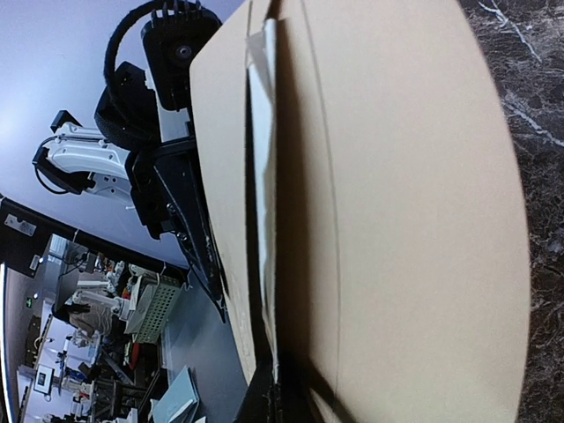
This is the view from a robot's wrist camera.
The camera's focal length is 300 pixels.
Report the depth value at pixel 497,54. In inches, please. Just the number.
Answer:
10.1
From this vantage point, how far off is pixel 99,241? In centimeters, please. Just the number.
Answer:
75.3
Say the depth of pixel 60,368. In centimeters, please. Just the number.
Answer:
247.2
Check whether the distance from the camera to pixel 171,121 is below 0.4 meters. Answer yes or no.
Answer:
yes
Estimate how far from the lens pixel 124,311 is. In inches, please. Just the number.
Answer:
49.1
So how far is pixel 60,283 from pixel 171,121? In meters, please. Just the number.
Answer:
1.040
